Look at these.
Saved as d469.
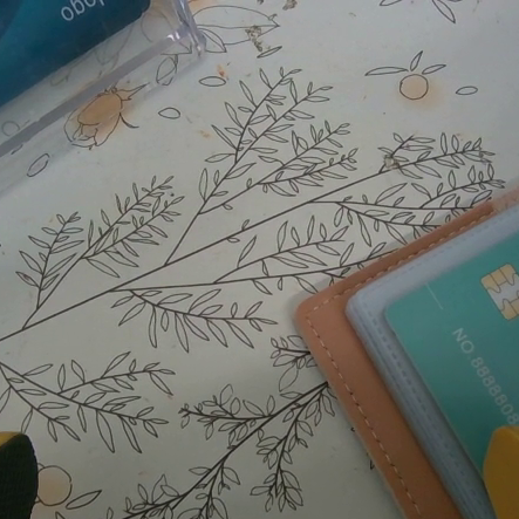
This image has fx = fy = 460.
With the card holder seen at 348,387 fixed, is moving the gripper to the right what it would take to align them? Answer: Yep
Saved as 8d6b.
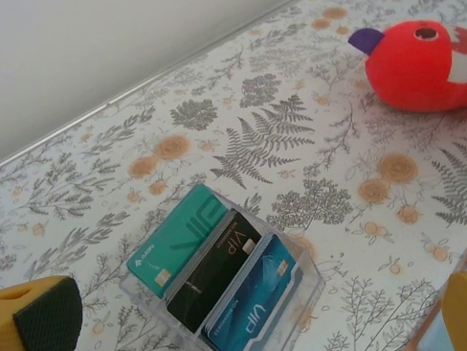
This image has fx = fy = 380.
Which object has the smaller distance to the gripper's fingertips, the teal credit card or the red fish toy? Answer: The teal credit card
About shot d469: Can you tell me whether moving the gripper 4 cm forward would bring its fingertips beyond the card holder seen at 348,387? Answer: Yep
